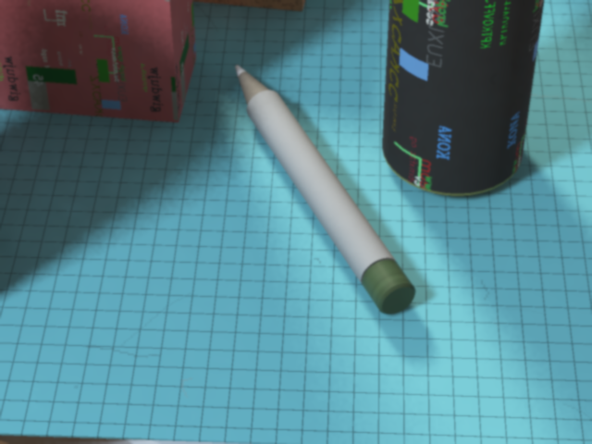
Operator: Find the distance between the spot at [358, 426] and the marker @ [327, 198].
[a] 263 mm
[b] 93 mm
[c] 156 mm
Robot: b
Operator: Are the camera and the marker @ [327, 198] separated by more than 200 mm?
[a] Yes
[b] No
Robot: a
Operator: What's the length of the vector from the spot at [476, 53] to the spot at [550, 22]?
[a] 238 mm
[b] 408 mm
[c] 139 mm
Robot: c
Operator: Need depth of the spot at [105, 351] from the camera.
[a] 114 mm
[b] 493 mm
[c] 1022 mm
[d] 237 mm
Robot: b
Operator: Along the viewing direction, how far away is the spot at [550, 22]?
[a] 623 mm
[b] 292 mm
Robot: a
